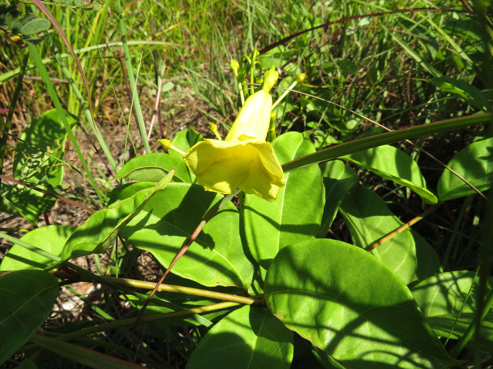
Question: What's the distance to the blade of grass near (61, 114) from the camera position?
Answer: 22.7 centimeters

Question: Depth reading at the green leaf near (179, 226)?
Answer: 25.3 centimeters

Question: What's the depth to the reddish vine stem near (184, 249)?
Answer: 20.9 centimeters

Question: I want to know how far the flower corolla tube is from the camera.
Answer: 24.4 centimeters

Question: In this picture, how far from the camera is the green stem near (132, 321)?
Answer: 22.9 centimeters

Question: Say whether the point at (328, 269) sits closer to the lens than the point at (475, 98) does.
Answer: Yes

